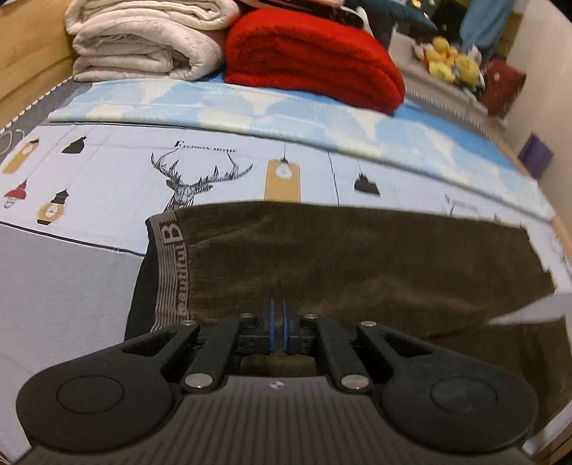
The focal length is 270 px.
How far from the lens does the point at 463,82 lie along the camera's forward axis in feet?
3.406

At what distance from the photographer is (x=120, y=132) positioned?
46.3cm

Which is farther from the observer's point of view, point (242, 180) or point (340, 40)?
point (340, 40)

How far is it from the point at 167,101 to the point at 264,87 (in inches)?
11.11

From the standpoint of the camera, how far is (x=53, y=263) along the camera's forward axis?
0.875 ft

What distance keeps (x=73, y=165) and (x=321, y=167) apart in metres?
0.490

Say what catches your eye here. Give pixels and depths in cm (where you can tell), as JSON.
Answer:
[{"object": "dark olive-brown pants", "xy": [358, 258]}, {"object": "printed bed sheet", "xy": [107, 172], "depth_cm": 38.7}, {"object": "blue-and-white mat", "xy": [286, 111], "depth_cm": 62.2}, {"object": "folded red blanket", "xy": [315, 61], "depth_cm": 61.5}]

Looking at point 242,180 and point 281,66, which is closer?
point 242,180

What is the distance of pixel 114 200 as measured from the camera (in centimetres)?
35.4

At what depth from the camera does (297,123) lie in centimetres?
58.6

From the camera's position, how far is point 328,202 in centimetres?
43.5

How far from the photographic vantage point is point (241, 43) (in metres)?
0.574

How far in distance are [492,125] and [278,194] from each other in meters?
1.566

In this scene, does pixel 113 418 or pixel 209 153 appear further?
pixel 209 153

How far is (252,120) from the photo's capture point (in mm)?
556

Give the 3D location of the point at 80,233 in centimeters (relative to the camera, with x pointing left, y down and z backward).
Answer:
(28.5, -0.7, -30.6)

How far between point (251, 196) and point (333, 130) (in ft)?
1.058

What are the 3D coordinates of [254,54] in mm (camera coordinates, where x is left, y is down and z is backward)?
(69, -511, -609)
